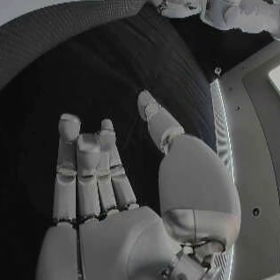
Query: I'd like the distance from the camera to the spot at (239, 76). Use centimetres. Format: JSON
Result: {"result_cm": 202.2}
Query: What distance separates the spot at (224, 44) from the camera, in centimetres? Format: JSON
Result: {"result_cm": 205.4}
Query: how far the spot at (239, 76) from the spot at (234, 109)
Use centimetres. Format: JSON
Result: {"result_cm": 75.2}
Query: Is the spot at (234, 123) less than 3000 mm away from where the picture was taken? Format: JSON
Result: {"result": true}
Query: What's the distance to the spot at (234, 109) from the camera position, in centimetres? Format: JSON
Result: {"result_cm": 199.9}
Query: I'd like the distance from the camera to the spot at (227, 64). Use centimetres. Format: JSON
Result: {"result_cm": 232.9}
